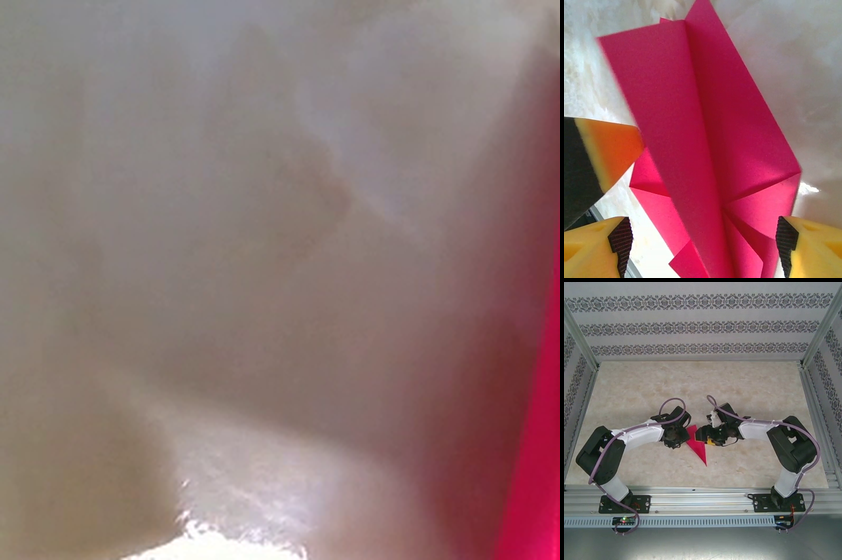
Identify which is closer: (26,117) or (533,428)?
(26,117)

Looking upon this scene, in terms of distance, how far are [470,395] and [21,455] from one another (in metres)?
0.057

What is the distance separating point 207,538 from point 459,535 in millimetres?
36

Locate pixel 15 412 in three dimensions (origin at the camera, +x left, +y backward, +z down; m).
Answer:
(0.030, -0.096, 0.015)

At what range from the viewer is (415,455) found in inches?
4.30

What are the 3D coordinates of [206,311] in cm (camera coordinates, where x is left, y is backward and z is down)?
(0.8, -9.8, 0.4)

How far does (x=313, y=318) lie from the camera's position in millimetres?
101

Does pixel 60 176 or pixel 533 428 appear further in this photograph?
pixel 533 428

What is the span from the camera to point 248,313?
0.324 feet

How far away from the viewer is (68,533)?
101 mm

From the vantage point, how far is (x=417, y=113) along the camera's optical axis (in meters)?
0.097

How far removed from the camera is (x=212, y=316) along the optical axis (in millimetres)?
98

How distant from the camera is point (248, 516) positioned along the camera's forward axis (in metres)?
0.106

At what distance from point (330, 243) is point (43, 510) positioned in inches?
1.84

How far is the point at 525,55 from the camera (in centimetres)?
9.8

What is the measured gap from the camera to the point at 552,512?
0.112 meters

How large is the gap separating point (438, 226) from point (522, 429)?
32 mm

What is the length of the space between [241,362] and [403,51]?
0.040m

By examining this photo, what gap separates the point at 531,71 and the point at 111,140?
4.9 centimetres

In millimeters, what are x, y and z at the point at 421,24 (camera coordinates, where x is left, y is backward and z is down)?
(-16, -94, -29)
